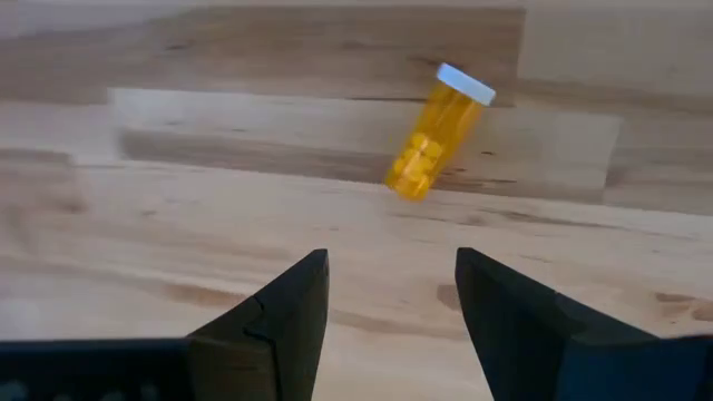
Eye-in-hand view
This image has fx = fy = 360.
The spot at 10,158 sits 10 inches from the camera.
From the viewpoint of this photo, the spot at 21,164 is 10 inches away.
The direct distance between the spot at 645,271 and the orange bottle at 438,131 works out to 5 inches.
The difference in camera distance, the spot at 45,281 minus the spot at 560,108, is 5 inches.
